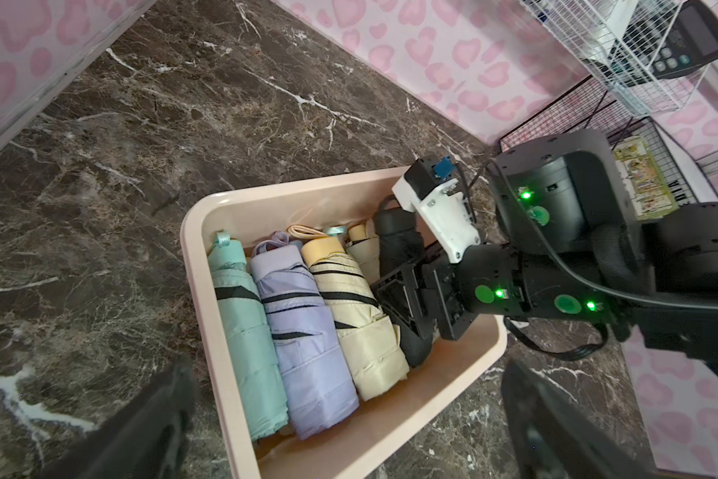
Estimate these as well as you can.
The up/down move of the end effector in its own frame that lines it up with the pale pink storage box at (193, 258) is 49mm down.
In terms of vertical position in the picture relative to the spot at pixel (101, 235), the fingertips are further down.
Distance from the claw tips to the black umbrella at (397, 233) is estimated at 240mm.
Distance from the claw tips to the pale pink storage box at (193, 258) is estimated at 169mm.
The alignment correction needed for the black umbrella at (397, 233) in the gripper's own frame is 53mm right and 93mm down.
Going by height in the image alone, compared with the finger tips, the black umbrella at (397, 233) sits higher.
